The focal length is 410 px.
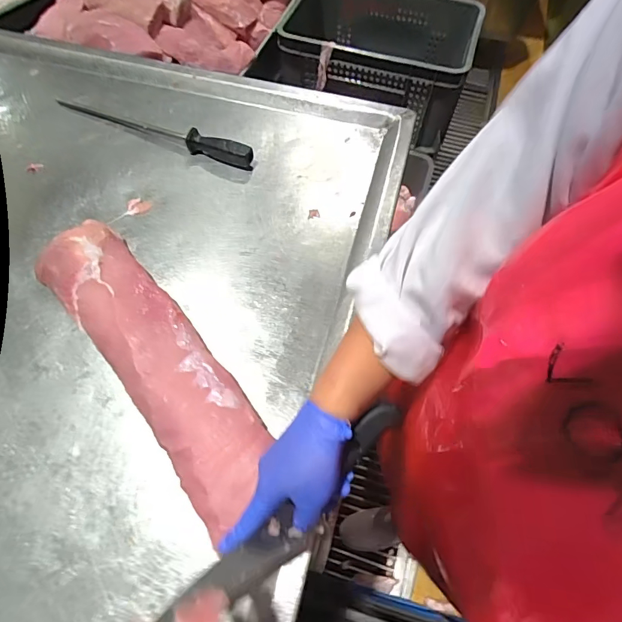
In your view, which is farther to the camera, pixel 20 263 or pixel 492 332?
pixel 20 263

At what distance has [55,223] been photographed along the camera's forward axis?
2.200ft

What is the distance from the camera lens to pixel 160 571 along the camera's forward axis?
0.459 meters

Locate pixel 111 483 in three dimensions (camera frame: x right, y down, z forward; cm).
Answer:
(-24.4, 21.1, 50.1)

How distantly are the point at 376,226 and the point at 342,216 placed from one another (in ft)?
0.204

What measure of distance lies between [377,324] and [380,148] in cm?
52.3

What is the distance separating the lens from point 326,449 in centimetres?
35.1

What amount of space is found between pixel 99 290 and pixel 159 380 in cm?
16.5

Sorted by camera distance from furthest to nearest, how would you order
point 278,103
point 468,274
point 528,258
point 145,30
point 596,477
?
point 145,30
point 278,103
point 468,274
point 528,258
point 596,477

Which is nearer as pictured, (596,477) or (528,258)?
(596,477)

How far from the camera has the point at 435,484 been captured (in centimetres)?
35.8

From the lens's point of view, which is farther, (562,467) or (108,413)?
(108,413)

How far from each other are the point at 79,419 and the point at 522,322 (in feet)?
1.750

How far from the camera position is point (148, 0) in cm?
94.2

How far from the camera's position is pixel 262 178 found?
0.717m

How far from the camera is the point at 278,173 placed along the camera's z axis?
28.56 inches

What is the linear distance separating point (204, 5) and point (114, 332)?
1.015 meters

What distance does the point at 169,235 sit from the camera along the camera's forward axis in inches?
25.96

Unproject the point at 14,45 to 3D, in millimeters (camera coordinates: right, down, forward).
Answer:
(-610, -545, 841)

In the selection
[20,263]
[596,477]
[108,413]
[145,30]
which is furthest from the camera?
[145,30]

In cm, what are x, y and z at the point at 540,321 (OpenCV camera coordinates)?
(13.1, 0.6, 23.4)

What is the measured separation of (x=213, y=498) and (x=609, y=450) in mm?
379

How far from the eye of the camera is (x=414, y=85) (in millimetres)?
1086
